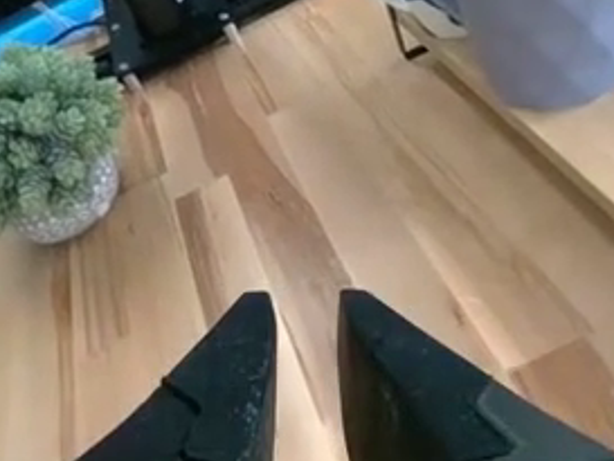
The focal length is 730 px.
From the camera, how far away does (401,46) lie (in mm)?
569

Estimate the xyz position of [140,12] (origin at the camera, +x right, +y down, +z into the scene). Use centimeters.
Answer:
(-16.0, -20.9, 67.9)

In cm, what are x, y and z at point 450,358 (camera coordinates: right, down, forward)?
(1.6, 1.4, 8.5)

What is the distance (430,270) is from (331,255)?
0.063m

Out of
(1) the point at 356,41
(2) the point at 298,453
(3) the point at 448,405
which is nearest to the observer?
(3) the point at 448,405

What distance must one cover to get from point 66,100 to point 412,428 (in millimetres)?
459

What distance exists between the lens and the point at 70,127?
0.464 metres

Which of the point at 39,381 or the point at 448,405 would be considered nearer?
the point at 448,405

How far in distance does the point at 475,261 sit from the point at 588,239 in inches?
2.21

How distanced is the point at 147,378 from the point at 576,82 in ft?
0.929

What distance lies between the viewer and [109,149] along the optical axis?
50.5cm

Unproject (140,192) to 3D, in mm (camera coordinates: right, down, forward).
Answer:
(-130, -30, 559)

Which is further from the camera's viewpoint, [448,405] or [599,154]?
[599,154]

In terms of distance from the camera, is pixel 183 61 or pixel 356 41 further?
pixel 183 61

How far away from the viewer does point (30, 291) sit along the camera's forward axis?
51.8cm

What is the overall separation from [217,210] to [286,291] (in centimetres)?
10.6

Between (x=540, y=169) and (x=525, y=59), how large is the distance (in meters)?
0.076

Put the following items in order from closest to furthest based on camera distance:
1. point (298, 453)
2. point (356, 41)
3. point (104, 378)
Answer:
point (298, 453)
point (104, 378)
point (356, 41)

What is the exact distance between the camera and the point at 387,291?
406 mm

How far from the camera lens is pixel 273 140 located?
547mm

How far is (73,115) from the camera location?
1.534 ft

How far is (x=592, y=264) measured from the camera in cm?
37.5

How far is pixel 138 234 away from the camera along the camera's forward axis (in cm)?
52.2
